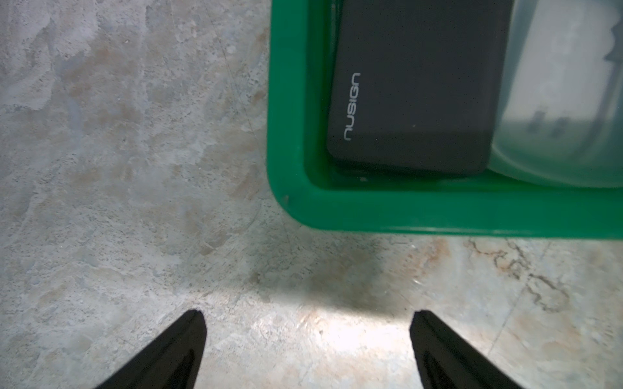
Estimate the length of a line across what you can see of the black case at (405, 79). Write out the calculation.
Real size: about 6.8 cm
Endpoints: (334, 72), (499, 89)
Apparent size = sqrt((499 - 334)^2 + (89 - 72)^2) = 166 px
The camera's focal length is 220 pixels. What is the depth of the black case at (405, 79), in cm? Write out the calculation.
Depth = focal length * real size / apparent size = 220 * 6.8 / 166 = 9.0 cm
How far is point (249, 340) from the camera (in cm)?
13.1
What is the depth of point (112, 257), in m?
0.14
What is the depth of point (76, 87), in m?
0.14
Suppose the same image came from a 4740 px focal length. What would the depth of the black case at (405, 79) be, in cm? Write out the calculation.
Depth = focal length * real size / apparent size = 4740 * 6.8 / 166 = 194.2 cm
